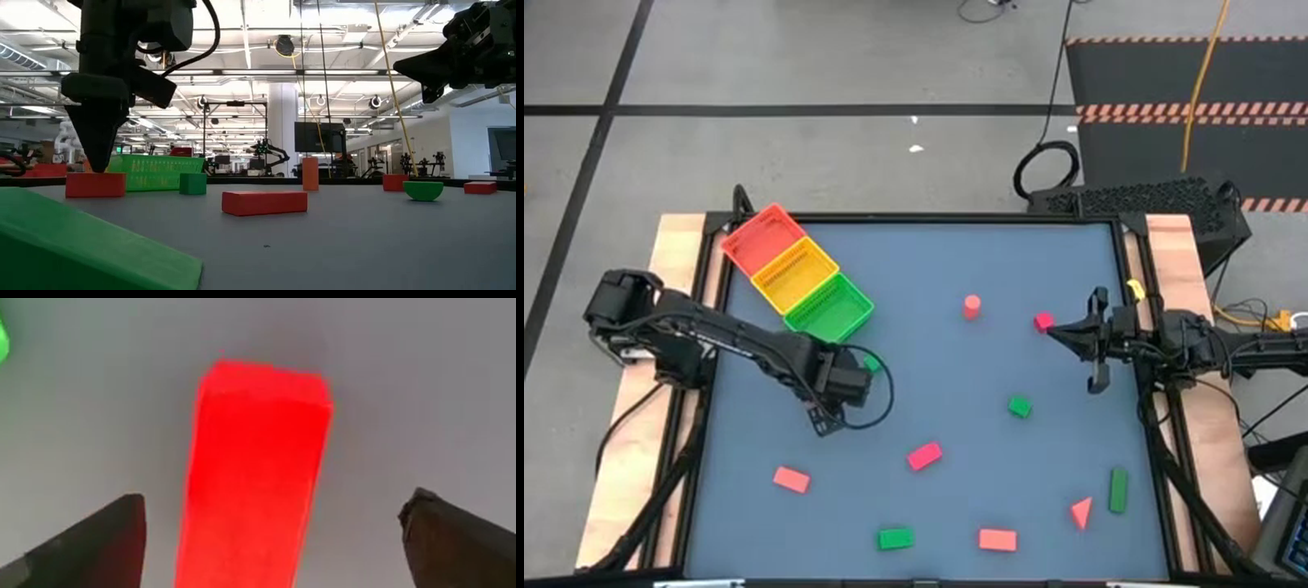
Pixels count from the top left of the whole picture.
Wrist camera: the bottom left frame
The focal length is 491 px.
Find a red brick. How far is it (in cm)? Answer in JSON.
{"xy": [252, 491], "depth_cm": 12.0}
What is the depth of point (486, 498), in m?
0.15
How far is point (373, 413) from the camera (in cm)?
14.1
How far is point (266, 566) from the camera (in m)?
0.13
